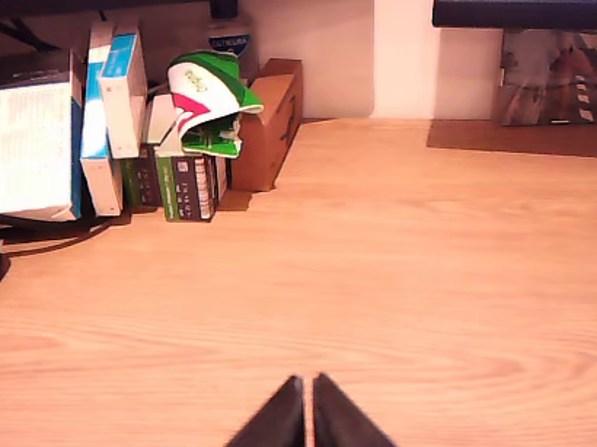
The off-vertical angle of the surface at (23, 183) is 64 deg.
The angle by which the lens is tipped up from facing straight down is 60 deg.
